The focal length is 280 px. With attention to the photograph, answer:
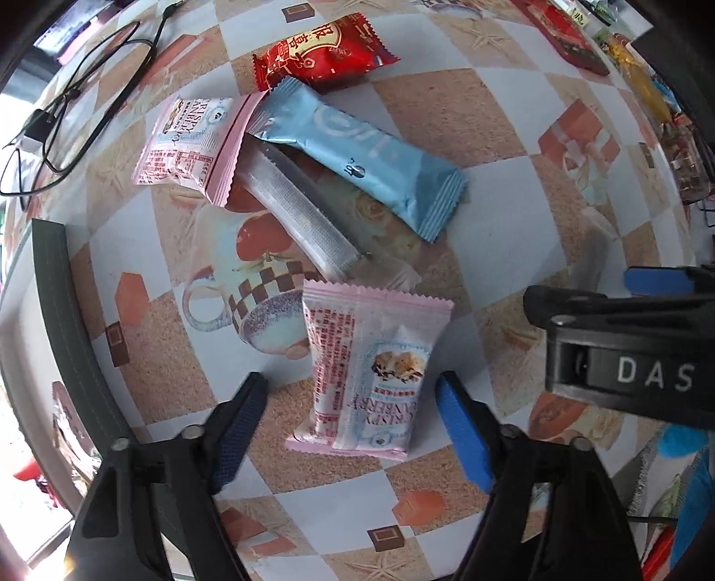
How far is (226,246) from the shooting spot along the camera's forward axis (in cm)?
10.8

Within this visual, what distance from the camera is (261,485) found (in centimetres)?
11.5

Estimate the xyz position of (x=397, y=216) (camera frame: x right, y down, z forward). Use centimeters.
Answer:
(1.8, -3.4, 10.4)

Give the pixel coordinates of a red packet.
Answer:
[321,51]

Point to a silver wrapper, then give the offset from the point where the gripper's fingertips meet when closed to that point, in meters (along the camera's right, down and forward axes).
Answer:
[300,209], offset (-0.020, -0.071, -0.031)

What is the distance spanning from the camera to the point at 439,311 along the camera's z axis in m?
0.090

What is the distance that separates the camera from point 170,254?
10.7cm

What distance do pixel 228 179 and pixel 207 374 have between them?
0.086 metres

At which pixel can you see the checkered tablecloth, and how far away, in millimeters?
(513, 134), 97 millimeters

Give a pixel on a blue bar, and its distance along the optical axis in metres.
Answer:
(362, 157), 0.096 metres

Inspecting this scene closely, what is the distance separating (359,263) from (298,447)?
0.083 metres

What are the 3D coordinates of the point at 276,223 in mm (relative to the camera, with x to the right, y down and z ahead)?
(-31, -33, 107)

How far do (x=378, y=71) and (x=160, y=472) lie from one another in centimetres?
17.9

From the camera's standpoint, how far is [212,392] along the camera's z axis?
0.112m

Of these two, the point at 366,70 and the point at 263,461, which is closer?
the point at 366,70

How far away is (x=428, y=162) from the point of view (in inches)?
3.78

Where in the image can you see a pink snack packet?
[368,371]

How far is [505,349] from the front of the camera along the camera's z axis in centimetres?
10.7

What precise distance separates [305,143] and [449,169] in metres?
0.059

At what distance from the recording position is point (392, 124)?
0.324 feet

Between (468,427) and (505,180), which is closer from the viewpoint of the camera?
(468,427)
